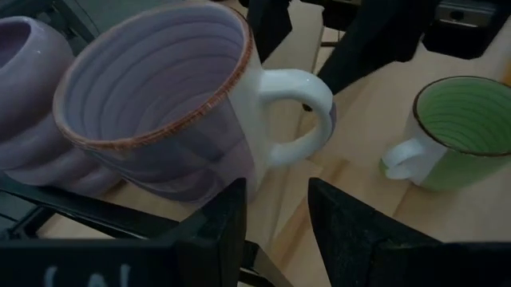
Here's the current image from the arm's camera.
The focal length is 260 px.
Input: Sliding the ribbed pale purple ceramic mug at pixel (168, 88) toward the green mug at pixel (455, 150)? Push it left or right, as the camera sees it?
Output: Right.
Input: Would nudging the ribbed pale purple ceramic mug at pixel (168, 88) rightward in the camera's view give it more room from the white handle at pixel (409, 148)?
Output: No.
Input: To close the horizontal gap between the white handle and the gripper by moving only the white handle, should it be shifted left or right?
Output: Left.
Input: Suppose the lens is sharp at the distance of the ribbed pale purple ceramic mug at pixel (168, 88). Is the white handle blurry from being behind the focus or in front of the focus?
Output: Behind the focus.
